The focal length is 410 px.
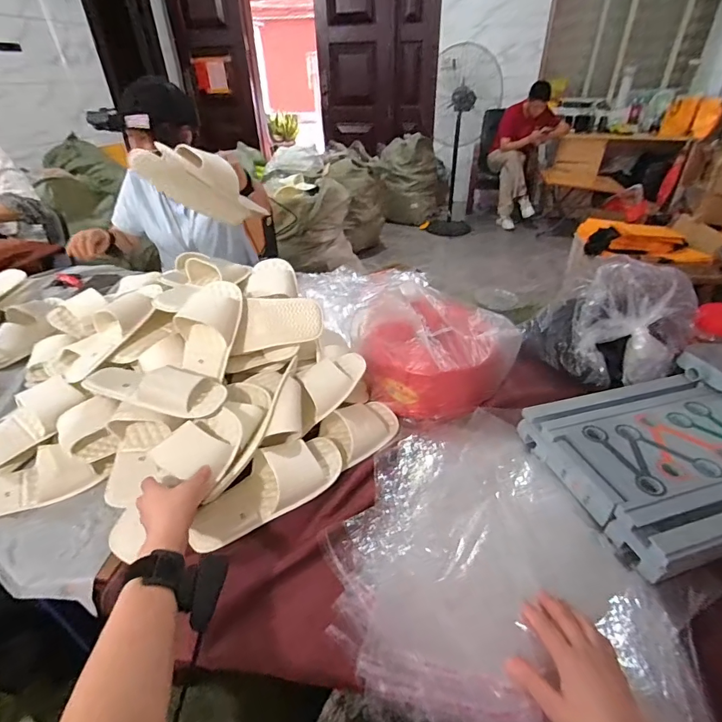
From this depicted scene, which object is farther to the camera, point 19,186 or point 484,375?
point 19,186

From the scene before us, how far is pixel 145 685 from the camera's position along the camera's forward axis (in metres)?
0.329

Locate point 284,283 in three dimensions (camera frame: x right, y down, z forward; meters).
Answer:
(-0.160, -0.161, 0.880)

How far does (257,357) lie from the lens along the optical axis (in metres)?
0.836

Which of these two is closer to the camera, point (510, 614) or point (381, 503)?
point (510, 614)

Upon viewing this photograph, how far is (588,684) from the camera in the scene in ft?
1.260

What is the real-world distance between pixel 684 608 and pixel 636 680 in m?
0.149

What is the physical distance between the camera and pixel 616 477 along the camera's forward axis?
600mm

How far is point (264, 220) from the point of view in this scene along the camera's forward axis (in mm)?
2055

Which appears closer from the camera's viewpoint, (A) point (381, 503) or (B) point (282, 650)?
(B) point (282, 650)

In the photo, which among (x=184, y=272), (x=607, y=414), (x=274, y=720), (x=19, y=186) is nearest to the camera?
(x=274, y=720)

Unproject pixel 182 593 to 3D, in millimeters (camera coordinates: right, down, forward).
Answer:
(-182, 238, 417)

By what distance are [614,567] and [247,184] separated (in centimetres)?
111.7

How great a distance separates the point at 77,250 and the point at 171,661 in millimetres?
1253

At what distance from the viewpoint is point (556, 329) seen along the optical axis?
37.33 inches

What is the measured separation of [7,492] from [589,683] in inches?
32.90

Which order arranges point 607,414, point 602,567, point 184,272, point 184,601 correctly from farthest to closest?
point 184,272
point 607,414
point 602,567
point 184,601

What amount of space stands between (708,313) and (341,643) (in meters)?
1.063

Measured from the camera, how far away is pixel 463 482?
63.8 centimetres

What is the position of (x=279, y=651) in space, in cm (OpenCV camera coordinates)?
(-9.6, 34.3, 47.6)

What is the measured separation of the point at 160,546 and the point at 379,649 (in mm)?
267

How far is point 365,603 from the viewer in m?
0.499

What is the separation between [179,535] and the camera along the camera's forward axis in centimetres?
46.4
